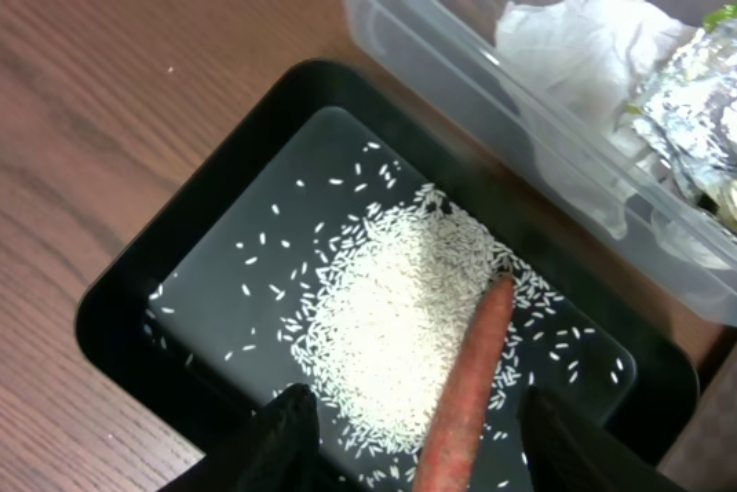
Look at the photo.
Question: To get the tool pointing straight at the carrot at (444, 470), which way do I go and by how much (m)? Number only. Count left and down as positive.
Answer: -0.015, +0.129

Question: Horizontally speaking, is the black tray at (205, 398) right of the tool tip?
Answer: No

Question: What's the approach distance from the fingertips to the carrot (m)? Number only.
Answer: 0.083

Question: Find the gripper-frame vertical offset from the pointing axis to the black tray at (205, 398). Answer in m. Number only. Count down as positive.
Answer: +0.106

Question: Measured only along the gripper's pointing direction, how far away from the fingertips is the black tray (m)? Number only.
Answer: 0.108

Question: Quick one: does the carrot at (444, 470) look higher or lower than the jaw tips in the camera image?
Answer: Lower

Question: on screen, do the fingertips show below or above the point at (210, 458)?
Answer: Above

